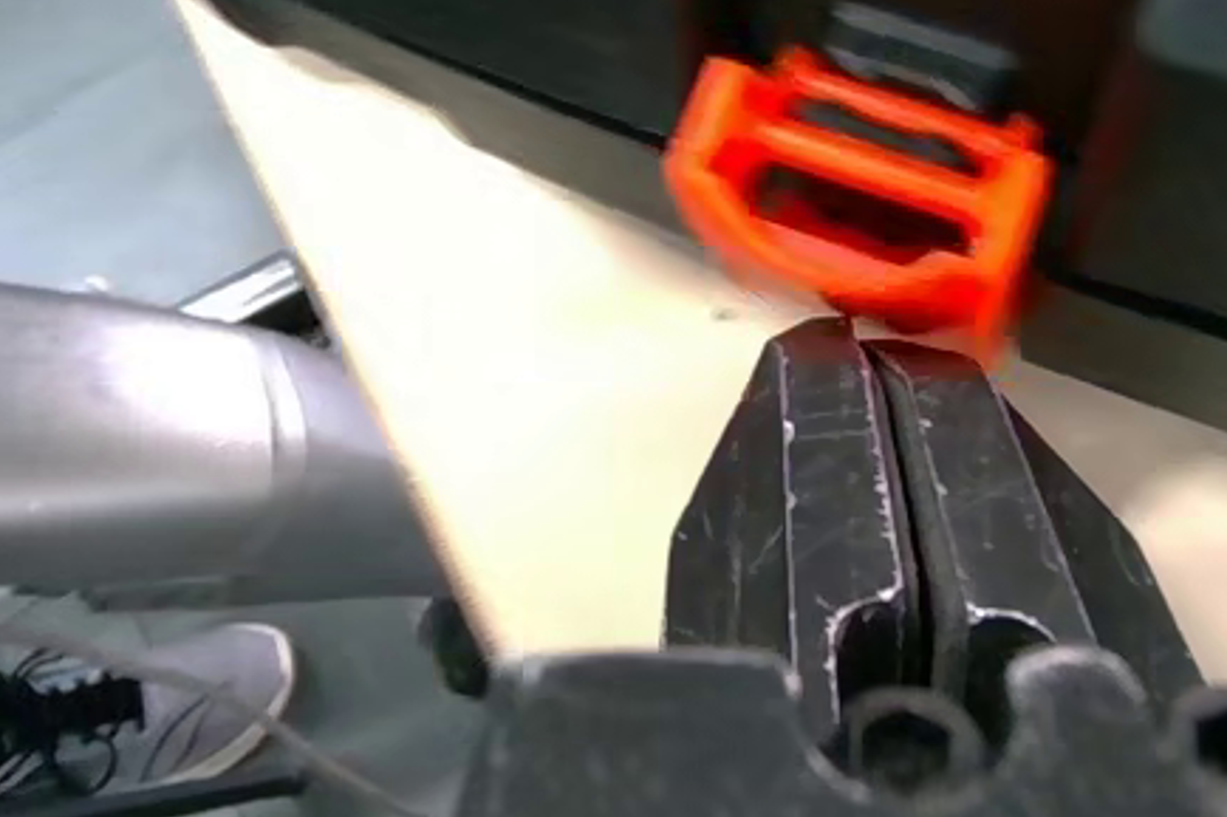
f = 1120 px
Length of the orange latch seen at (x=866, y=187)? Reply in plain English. I make the orange latch seen at (x=866, y=187) about 0.027 m.
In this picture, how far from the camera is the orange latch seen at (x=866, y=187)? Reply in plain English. The camera is 0.083 m from the orange latch seen at (x=866, y=187).
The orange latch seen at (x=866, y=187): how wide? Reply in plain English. It measures about 0.017 m.
